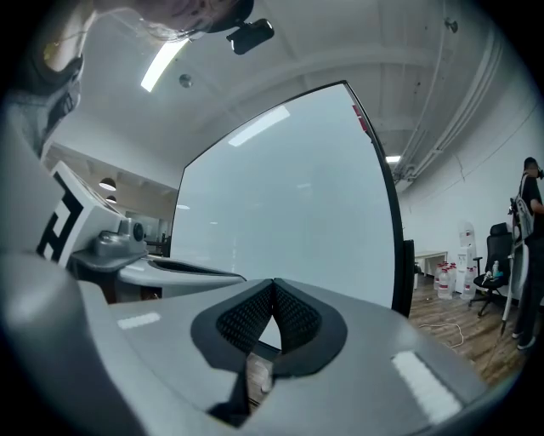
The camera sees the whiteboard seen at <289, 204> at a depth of 37 cm.
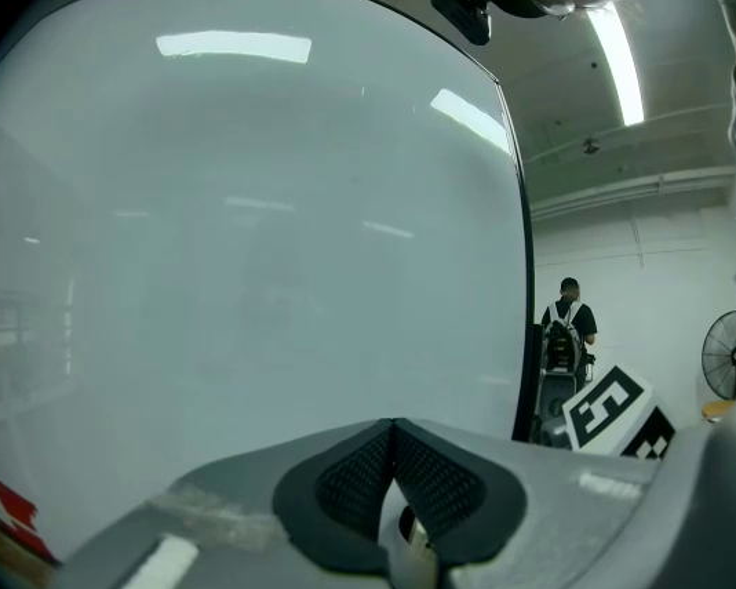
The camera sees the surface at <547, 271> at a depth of 252 cm.
